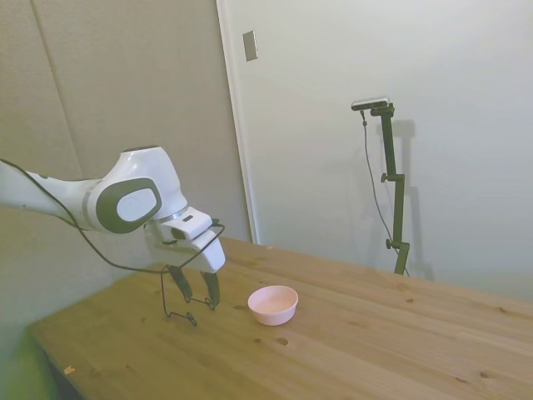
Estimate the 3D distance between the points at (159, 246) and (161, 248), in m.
0.010
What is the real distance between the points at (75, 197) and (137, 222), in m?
0.127
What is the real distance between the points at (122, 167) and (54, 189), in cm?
12.1
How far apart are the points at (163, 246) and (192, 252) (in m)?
0.092
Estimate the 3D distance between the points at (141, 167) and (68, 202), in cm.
14.3
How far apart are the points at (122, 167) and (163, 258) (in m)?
0.234
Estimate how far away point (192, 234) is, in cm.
59.2
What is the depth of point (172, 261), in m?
0.686
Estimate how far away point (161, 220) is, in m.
0.609
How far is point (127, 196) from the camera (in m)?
0.528
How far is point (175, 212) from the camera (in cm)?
62.2
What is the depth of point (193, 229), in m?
0.594
